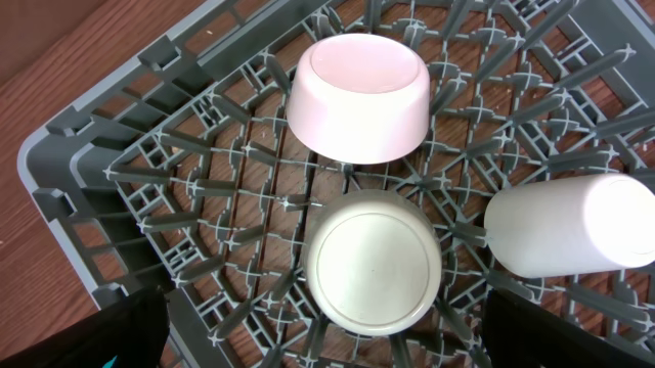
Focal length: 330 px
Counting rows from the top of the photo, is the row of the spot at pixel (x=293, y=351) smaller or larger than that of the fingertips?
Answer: larger
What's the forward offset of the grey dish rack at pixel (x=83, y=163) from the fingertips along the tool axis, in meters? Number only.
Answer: 0.214
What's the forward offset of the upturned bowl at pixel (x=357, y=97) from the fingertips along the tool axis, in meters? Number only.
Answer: 0.150
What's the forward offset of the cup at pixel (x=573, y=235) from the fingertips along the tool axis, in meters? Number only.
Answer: 0.097
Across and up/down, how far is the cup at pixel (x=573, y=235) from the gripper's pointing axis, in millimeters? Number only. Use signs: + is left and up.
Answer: -150, -40
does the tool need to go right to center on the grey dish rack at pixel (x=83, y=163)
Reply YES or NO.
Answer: NO
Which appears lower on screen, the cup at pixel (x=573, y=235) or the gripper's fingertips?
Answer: the gripper's fingertips
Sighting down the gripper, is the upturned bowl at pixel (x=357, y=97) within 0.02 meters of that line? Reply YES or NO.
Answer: NO
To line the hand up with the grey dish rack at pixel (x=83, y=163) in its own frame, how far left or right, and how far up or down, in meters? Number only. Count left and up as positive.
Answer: 0.227, -0.040
